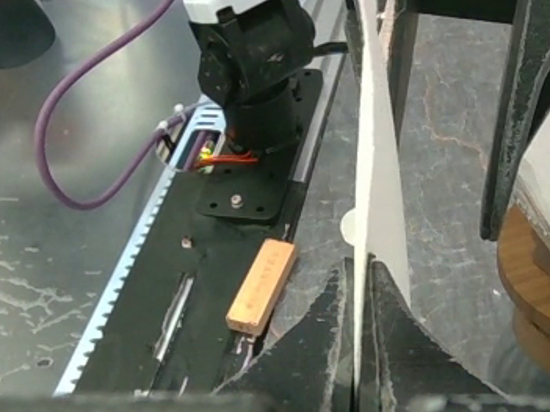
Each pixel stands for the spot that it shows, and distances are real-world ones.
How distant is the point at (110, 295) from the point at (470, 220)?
29 centimeters
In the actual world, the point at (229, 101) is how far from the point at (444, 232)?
20 centimeters
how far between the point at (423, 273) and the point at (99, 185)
30 centimeters
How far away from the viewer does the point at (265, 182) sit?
58 centimeters
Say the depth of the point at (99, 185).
62 centimeters
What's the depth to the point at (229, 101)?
54 centimeters
